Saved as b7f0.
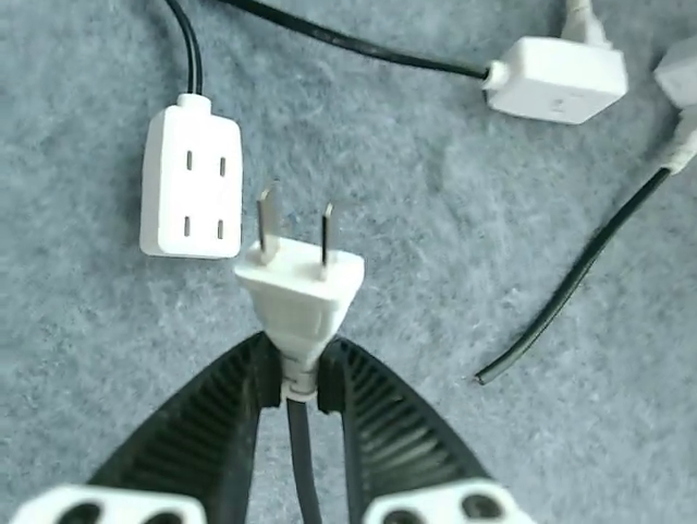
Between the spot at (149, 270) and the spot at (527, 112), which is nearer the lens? The spot at (149, 270)
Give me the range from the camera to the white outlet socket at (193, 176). 17.6 centimetres
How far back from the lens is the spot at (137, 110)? 19.9 centimetres
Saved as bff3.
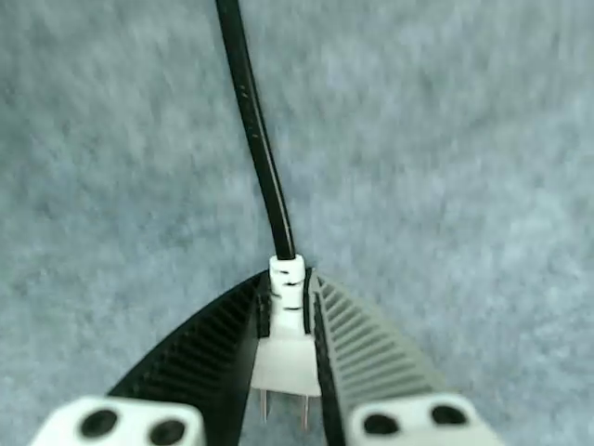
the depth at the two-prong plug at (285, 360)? 13.6 centimetres
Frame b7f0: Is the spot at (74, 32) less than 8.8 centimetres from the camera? No
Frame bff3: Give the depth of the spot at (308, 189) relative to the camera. 12.0 centimetres
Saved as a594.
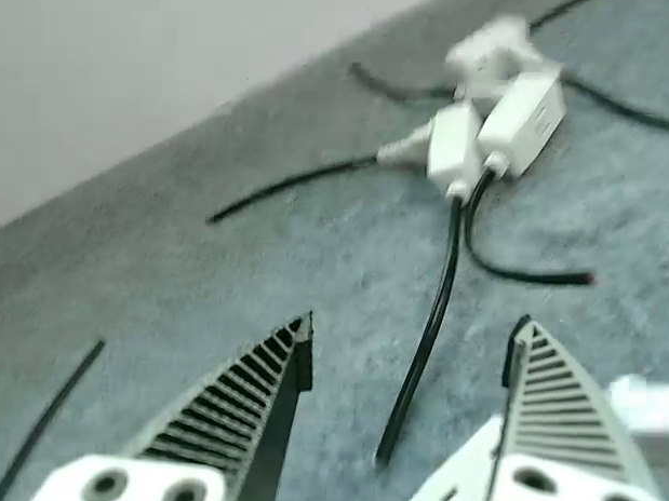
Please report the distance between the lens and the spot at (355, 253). 27.0 centimetres
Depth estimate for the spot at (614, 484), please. 7.0 centimetres
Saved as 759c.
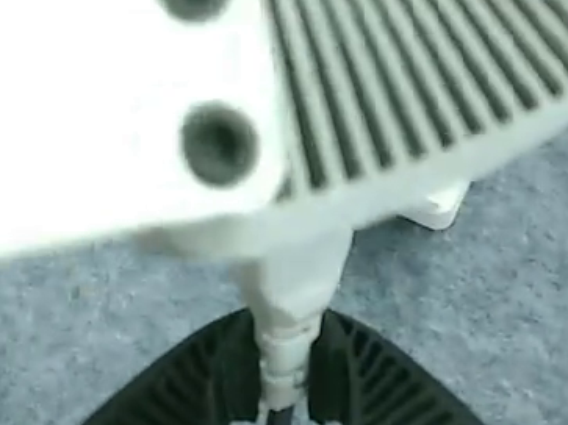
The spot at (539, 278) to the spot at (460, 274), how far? 2.0 centimetres
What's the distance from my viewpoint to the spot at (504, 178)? 18.5 centimetres
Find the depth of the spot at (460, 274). 18.5 centimetres
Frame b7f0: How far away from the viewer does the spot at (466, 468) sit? 8.5 centimetres
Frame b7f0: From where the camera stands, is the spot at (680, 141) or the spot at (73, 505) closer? The spot at (73, 505)
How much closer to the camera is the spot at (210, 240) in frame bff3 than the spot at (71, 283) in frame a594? 23.0 centimetres
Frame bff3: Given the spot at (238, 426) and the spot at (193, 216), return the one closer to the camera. The spot at (238, 426)
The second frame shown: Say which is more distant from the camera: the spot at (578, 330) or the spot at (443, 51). The spot at (578, 330)
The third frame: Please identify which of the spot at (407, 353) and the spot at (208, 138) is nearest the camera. The spot at (407, 353)
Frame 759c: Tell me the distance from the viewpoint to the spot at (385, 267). 18.9 centimetres
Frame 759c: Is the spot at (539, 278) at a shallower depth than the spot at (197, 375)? No
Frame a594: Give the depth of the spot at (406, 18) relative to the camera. 43.3 centimetres
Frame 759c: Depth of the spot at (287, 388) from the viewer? 12.1 centimetres
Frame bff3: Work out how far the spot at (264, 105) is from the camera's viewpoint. 11.1 centimetres
